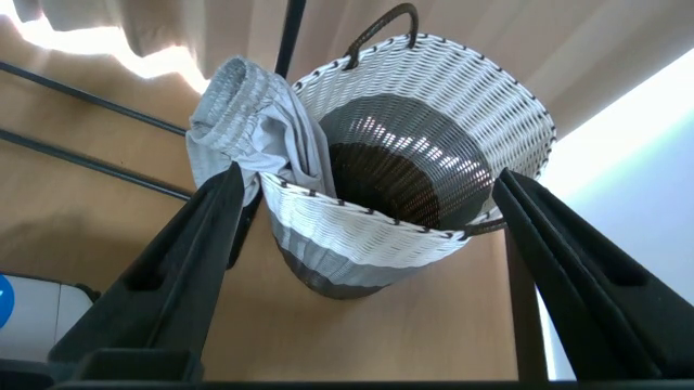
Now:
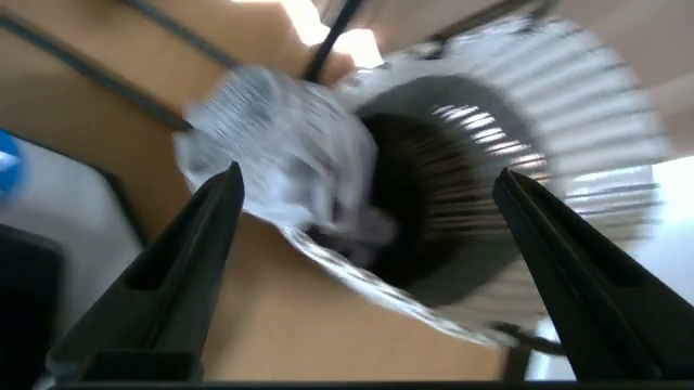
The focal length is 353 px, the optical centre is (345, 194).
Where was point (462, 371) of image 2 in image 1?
[477, 365]
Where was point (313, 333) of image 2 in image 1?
[323, 352]
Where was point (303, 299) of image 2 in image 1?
[306, 321]
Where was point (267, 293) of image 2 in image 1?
[271, 321]
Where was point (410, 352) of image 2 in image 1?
[421, 355]
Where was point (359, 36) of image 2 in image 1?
hidden
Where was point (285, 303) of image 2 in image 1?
[290, 328]
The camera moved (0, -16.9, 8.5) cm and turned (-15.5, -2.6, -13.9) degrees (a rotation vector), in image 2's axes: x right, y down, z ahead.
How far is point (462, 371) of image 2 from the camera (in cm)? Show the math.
In image 1: (477, 365)
Lens distortion: small
Corrected for the turn = (477, 365) rotated by (15.5, 2.6, 13.9) degrees = (451, 286)
Parallax in y = 286 - 371 = -85 px
Pixels from centre = 286 - 194 = 92 px
Depth = (focal length * move down - pixels from centre * move ahead) / parallax = (353 * (-16.9) - 92 * 8.5) / (-85) = (-5965.7 - 782) / (-85) = -6747.7 / (-85) = 79.4 cm
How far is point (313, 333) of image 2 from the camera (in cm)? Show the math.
In image 1: (323, 352)
Lens distortion: small
Corrected for the turn = (323, 352) rotated by (15.5, 2.6, 13.9) degrees = (317, 241)
Parallax in y = 241 - 333 = -92 px
Pixels from centre = 241 - 194 = 47 px
Depth = (focal length * move down - pixels from centre * move ahead) / parallax = (353 * (-16.9) - 47 * 8.5) / (-92) = (-5965.7 - 399.5) / (-92) = -6365.2 / (-92) = 69.2 cm
